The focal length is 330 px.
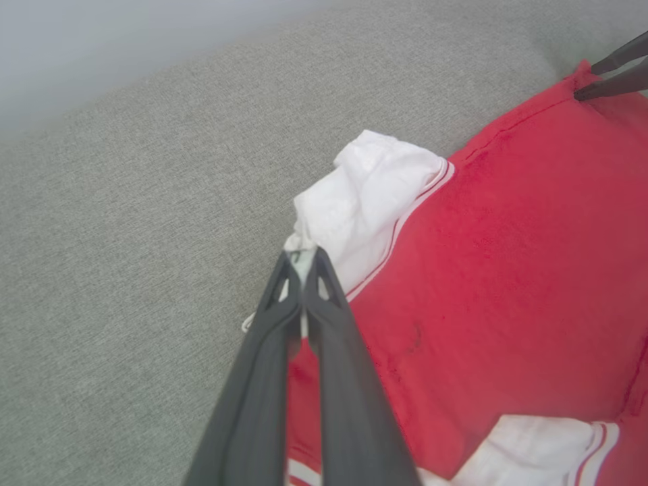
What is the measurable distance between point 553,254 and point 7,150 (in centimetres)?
42.9

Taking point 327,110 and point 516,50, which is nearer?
point 327,110

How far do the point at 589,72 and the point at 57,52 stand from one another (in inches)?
22.31

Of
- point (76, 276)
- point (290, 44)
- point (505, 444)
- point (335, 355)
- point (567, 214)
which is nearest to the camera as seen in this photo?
point (335, 355)

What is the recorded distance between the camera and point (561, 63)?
0.317 meters

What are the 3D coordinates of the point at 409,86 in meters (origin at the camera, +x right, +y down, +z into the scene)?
(0.076, -0.139, 0.288)

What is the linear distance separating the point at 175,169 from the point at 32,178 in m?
0.109

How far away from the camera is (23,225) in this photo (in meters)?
0.223

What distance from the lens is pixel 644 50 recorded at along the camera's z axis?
0.266 m

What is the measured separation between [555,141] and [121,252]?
1.140 feet

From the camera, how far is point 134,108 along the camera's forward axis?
0.889 feet

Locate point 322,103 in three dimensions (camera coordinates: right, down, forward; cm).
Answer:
(-0.1, -11.8, 27.6)

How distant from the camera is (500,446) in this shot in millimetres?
185

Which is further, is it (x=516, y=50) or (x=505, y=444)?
(x=516, y=50)

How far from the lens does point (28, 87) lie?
1.202 ft

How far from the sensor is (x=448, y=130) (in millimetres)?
272

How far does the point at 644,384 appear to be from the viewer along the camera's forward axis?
215 mm

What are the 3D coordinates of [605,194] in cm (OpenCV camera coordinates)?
(22.8, -3.9, 26.3)

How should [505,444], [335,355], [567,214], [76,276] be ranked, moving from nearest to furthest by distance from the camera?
[335,355], [505,444], [76,276], [567,214]

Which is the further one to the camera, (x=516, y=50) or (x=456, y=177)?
(x=516, y=50)

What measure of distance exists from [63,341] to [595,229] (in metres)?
0.376

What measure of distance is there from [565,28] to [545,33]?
0.100 ft

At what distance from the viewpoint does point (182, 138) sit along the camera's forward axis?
0.257 meters
